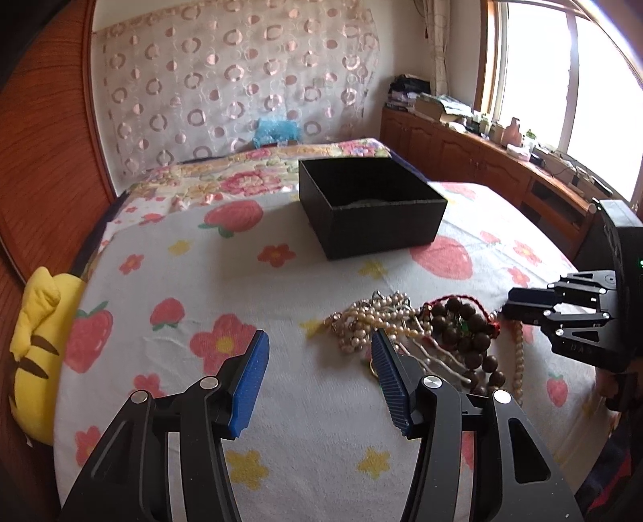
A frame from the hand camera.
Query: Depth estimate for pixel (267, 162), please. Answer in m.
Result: 1.158 metres.
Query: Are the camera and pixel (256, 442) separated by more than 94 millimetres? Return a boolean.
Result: True
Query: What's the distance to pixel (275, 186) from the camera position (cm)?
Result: 95.6 centimetres.
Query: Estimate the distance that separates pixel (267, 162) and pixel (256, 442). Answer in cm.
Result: 125.7 centimetres.
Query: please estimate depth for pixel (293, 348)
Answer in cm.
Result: 16.8 centimetres.
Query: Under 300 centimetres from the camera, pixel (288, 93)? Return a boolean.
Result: True
